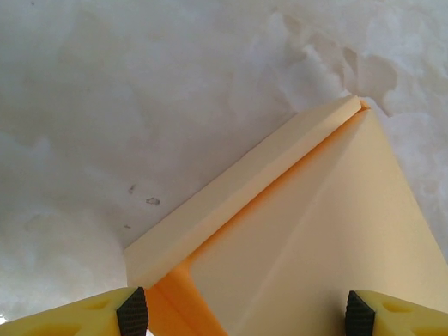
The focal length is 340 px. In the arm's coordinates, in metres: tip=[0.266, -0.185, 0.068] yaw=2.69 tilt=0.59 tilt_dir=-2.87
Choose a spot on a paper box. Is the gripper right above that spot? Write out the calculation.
Paper box: pixel (317, 232)
Where the gripper would land: (246, 306)
Gap right in the image ≈ 0.019 m
Gap up in the image ≈ 0.020 m
Image right, in the arm's axes = (cos(yaw), sin(yaw)) = (cos(2.69), sin(2.69)) = (-0.900, 0.436)
Image up, in the arm's axes = (-sin(yaw), cos(yaw)) = (-0.436, -0.900)
Move = gap right · image right + gap up · image up = 0.019 · (-0.900, 0.436) + 0.020 · (-0.436, -0.900) = (-0.026, -0.010) m
Target = tip + move = (0.266, -0.185) + (-0.026, -0.010) = (0.240, -0.195) m
Distance to move = √((-0.026)² + (-0.010)²) = 0.028 m
Lined up (within 0.02 m)? 0.028 ≥ 0.02, so no
